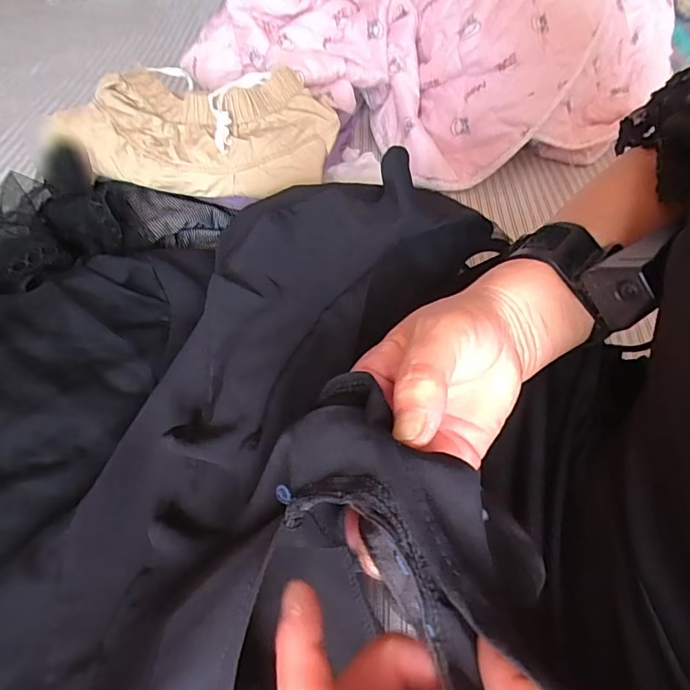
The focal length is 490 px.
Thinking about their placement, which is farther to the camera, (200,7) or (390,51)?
(200,7)

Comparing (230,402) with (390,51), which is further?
(390,51)

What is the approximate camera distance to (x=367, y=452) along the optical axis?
17.0 centimetres

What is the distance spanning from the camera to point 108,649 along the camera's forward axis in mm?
288

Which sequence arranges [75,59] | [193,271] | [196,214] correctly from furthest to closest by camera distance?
[75,59]
[196,214]
[193,271]

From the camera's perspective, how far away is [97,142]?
48.8 cm

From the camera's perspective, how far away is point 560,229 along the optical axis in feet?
0.893

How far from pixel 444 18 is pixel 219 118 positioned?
365 millimetres

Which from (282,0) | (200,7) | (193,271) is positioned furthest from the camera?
(200,7)

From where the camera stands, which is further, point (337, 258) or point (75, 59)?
point (75, 59)

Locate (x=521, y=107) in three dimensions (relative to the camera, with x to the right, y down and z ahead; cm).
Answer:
(22.3, -30.0, 61.2)

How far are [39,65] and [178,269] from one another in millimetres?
808

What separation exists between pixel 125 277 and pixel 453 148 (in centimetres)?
46.8

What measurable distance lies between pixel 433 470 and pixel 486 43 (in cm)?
62.8

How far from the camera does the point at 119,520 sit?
1.098 ft

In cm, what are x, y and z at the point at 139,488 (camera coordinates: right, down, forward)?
(-14.7, 10.2, 34.7)

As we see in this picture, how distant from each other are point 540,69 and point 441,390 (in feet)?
1.951

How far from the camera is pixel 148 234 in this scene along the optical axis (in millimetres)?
474

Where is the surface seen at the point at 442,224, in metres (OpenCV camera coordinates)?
(0.066, -0.082, 0.331)

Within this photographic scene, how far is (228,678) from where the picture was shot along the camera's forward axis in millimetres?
205

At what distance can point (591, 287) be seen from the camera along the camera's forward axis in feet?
0.775

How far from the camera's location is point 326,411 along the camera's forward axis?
19.2cm

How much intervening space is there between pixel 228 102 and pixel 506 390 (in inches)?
16.65
